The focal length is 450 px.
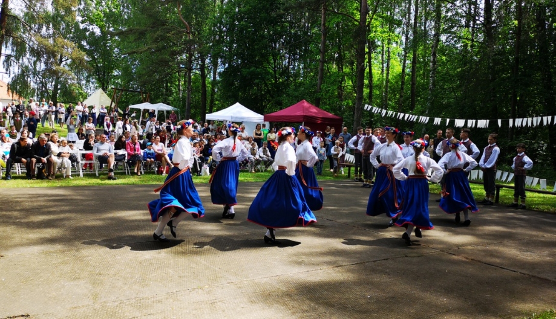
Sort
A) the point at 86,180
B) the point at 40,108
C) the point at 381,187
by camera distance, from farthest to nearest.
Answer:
the point at 40,108, the point at 86,180, the point at 381,187

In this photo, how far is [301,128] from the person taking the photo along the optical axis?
26.0ft

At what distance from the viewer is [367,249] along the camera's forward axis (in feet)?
22.3

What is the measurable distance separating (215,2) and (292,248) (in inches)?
1442

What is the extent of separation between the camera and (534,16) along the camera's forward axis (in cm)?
1683

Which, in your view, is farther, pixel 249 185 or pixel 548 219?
pixel 249 185

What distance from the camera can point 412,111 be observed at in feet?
87.7

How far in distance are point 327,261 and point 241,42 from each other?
2970cm

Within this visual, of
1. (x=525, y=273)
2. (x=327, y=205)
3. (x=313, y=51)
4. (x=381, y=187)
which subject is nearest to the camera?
(x=525, y=273)

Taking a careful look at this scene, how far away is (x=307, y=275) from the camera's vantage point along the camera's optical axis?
5.40 meters

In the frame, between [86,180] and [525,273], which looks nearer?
[525,273]

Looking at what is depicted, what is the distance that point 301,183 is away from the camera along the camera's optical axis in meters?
8.97

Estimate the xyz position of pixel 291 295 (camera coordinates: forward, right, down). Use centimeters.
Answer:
(472, 14, 143)

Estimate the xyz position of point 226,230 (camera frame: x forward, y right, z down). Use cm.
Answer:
(771, -89, 122)

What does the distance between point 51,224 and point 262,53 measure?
2846 cm

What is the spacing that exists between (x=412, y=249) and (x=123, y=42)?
3852 centimetres

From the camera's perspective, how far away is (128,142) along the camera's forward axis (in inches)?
598

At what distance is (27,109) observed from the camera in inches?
1001

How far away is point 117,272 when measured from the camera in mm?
5192

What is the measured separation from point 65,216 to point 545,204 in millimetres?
12354

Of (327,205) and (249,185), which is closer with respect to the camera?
(327,205)

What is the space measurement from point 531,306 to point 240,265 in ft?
10.8

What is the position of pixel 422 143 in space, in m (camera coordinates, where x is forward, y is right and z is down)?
(7.20, 2.30, -0.26)
